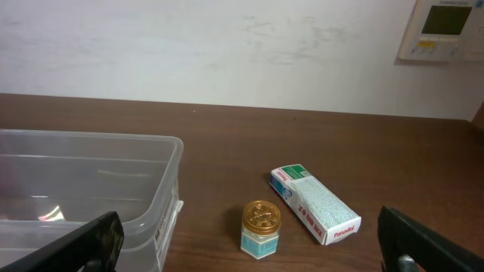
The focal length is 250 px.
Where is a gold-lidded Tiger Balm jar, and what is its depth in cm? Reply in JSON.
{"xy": [261, 216], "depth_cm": 25.1}
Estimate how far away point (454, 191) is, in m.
0.379
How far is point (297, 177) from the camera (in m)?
0.338
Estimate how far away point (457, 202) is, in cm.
35.7
